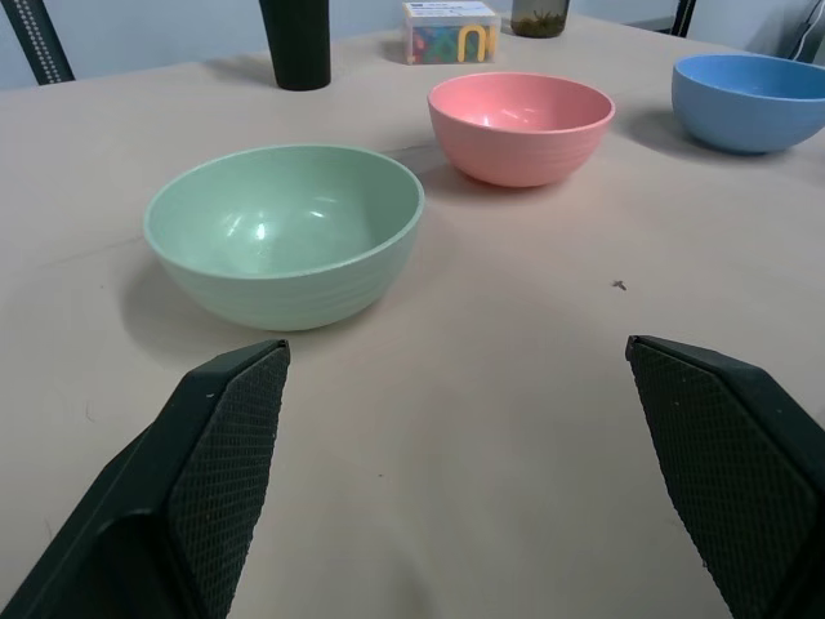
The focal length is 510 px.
Is the green bowl small enough across to fit a 20cm opening?
yes
